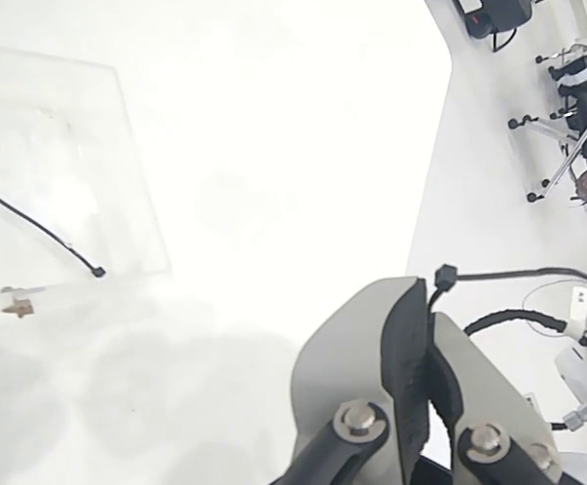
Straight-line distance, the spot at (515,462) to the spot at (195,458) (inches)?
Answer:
8.7
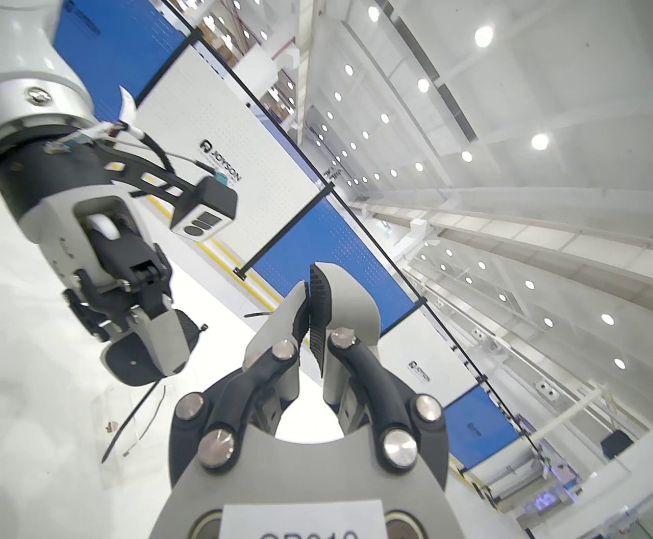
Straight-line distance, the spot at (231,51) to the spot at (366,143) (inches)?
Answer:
140.9
